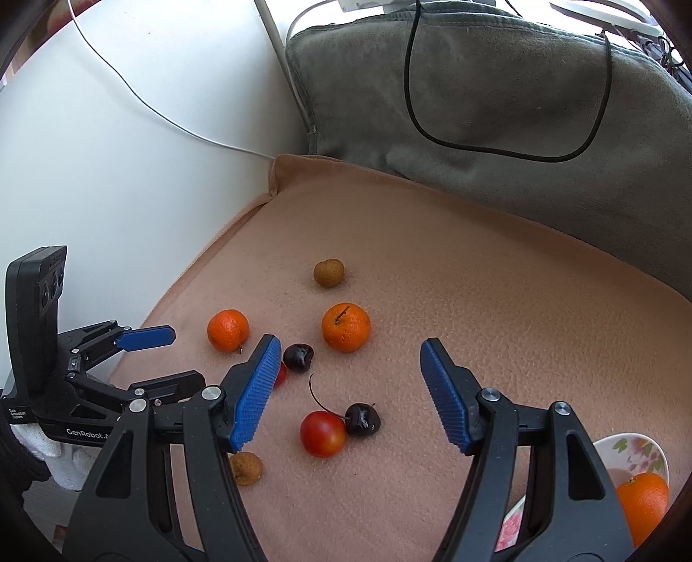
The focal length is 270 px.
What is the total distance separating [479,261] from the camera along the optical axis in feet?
0.702

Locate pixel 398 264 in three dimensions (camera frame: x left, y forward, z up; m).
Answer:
(-0.045, 0.238, 0.007)

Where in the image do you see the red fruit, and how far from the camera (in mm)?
(323, 433), 146 mm

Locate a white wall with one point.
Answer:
(108, 173)

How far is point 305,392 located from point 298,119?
1.152ft

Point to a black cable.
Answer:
[498,151]

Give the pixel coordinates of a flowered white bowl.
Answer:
(636,450)

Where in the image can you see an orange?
(642, 497)

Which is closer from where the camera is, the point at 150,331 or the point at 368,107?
the point at 150,331

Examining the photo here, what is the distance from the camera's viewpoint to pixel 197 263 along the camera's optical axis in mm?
313

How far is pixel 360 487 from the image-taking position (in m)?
0.135

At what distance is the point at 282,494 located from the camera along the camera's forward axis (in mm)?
139

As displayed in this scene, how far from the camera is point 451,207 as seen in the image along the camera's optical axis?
0.840ft

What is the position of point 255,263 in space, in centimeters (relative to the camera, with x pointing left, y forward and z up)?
(10.5, 28.9, 1.0)

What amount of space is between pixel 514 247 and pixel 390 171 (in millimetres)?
167

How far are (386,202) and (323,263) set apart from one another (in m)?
0.106

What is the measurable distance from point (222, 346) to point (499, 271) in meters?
0.248

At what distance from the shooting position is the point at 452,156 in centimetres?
22.6

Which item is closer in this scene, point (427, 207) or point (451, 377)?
point (451, 377)

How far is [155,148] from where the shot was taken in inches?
8.38

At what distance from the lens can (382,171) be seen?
12.01 inches

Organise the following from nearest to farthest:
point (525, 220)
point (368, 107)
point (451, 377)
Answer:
point (451, 377) → point (525, 220) → point (368, 107)

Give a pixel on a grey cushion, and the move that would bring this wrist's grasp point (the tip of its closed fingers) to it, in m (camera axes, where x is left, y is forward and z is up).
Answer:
(476, 108), offset (-0.102, 0.038, 0.168)
